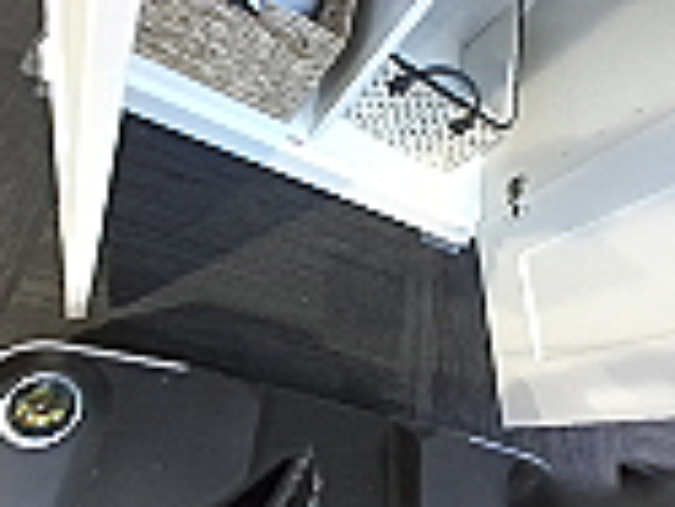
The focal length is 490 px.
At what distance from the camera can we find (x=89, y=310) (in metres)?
0.68

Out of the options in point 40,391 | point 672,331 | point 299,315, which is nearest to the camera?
point 40,391

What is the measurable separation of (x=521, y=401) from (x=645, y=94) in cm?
51.7

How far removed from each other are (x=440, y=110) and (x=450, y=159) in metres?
0.13

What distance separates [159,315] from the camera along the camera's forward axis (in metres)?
0.72

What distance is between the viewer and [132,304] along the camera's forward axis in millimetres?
710

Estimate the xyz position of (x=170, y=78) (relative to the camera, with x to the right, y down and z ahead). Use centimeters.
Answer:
(-24.4, -25.8, 74.0)

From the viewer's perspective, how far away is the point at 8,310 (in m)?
0.64

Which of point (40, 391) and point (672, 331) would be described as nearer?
point (40, 391)

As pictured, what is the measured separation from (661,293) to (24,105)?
0.94 metres

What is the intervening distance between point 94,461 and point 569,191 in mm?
747

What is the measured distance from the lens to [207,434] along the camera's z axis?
43.9cm

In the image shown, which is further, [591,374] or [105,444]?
[591,374]

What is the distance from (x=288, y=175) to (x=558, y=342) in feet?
1.80

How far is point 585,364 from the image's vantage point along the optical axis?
27.38 inches

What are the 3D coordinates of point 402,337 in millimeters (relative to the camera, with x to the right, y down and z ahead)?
(122, 156, 893)

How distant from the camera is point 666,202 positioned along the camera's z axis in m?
0.63

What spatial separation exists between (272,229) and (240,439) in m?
0.46

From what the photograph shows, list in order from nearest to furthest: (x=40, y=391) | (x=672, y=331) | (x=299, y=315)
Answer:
1. (x=40, y=391)
2. (x=672, y=331)
3. (x=299, y=315)

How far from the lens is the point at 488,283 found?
915 mm

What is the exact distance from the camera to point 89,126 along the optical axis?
10.03 inches

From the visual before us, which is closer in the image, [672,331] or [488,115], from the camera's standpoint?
[672,331]

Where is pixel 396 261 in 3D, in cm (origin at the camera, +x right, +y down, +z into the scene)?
(11.8, 1.6, 94.8)
